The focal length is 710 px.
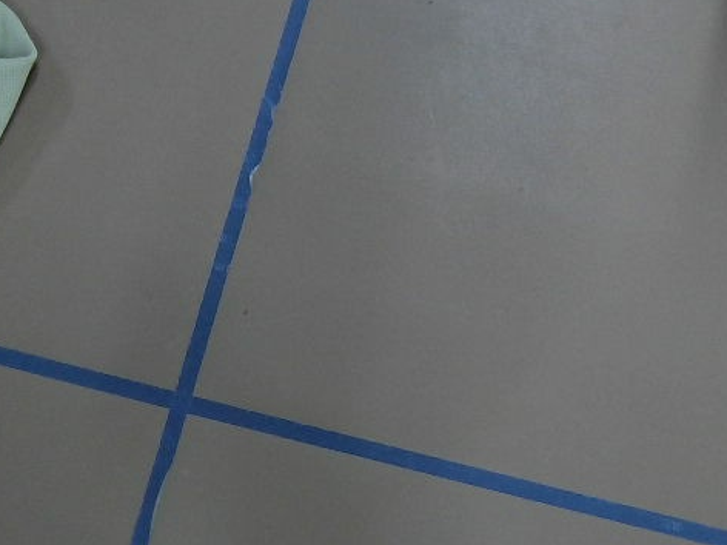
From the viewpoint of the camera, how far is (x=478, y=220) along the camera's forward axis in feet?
1.344

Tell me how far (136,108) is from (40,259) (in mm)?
103

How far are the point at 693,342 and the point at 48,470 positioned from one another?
1.204ft

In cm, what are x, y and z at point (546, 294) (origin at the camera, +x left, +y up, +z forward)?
(-10.5, -1.3, 40.3)

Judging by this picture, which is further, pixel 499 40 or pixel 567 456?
pixel 499 40

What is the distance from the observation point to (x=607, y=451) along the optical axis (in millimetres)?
391

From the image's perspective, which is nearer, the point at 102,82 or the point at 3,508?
the point at 3,508

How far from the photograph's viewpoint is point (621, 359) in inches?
15.61

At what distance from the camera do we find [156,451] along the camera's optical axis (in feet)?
1.311

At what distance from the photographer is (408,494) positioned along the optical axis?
1.285 ft

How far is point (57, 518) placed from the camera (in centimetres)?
39.7

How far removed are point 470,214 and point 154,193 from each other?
0.183m

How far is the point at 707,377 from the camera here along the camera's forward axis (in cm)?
39.3

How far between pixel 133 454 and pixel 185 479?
3.2 cm

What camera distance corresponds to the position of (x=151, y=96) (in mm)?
427

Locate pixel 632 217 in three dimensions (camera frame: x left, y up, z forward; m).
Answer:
(-0.156, 0.032, 0.407)

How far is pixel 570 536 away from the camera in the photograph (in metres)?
0.386

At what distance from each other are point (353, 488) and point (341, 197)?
164 mm

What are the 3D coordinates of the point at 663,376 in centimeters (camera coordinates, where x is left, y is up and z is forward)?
(-16.9, -5.9, 39.4)

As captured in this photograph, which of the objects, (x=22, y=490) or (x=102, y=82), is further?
(x=102, y=82)

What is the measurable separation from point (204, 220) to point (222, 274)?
3.3 centimetres
